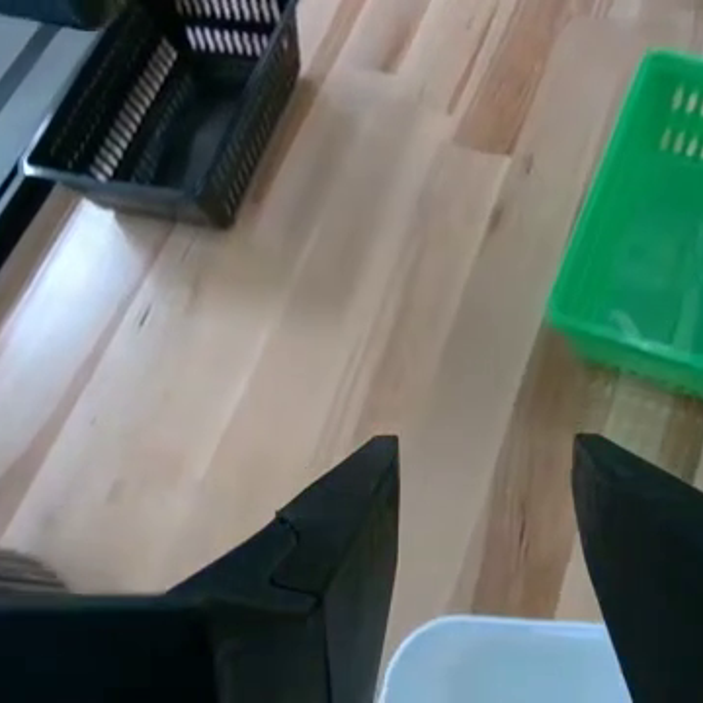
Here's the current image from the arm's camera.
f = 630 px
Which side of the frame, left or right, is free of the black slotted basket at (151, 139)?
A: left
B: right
B
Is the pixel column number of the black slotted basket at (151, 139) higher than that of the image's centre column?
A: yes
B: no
B
